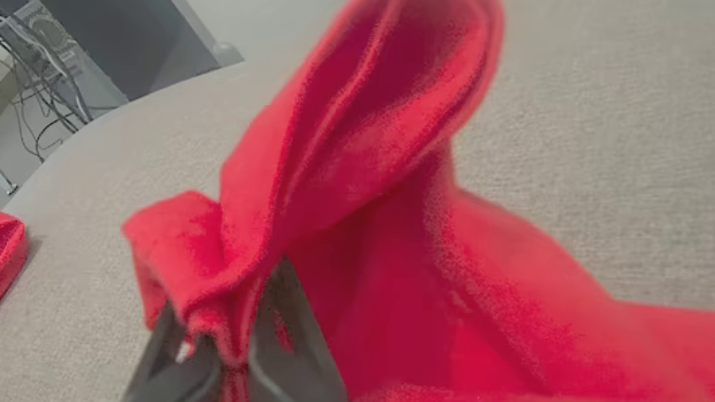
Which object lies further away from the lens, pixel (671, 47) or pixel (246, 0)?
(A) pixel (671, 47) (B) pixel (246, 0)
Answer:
B
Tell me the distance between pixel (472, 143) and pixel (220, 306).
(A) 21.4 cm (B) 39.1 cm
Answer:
A
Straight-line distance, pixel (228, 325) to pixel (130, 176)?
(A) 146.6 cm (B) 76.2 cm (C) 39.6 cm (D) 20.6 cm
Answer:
C
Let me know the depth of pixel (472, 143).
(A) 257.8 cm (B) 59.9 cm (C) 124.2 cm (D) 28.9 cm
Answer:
D
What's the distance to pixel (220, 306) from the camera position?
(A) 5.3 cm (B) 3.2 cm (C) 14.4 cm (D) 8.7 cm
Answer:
D
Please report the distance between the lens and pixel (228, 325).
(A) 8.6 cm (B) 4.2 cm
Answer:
A
